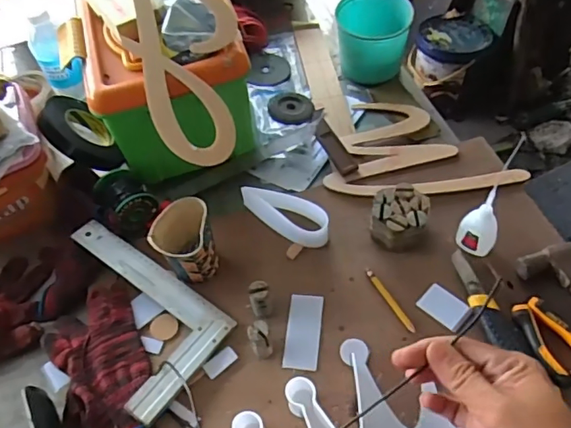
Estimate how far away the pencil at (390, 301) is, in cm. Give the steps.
Opposite edges: (366, 269), (414, 333)
True size parallel to the image plane ≈ 9.7 cm
Apparent size = sqrt((414 - 366)^2 + (333 - 269)^2) = 80 px
Focal length ≈ 510 px
Depth = focal length * true size / apparent size = 510 * 9.7 / 80 = 61.8 cm
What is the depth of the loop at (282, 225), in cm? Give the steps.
Opposite edges: (242, 199), (328, 232)
True size parallel to the image plane ≈ 12.5 cm
Apparent size = sqrt((328 - 242)^2 + (232 - 199)^2) = 92 px
Depth = focal length * true size / apparent size = 510 * 12.5 / 92 = 69.3 cm
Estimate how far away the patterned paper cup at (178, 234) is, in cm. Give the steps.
Opposite edges: (188, 196), (188, 282)
True size parallel to the image plane ≈ 10.8 cm
Apparent size = 282 - 196 = 86 px
Depth = focal length * true size / apparent size = 510 * 10.8 / 86 = 64.0 cm
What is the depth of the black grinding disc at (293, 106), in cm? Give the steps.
Opposite edges: (267, 108), (314, 108)
True size parallel to the image plane ≈ 7.9 cm
Apparent size = 314 - 267 = 47 px
Depth = focal length * true size / apparent size = 510 * 7.9 / 47 = 85.7 cm
